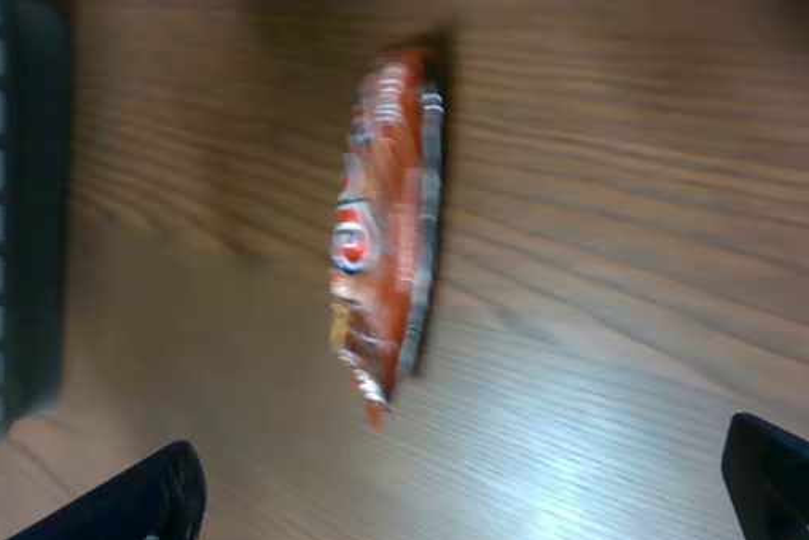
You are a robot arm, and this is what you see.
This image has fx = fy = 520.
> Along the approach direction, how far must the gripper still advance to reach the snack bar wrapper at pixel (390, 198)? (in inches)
Looks like 6.1 inches.
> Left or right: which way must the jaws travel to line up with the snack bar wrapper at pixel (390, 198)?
Going by the photo, left.
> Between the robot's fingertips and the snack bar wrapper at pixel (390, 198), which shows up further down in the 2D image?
In the 2D image, the robot's fingertips appear further down.
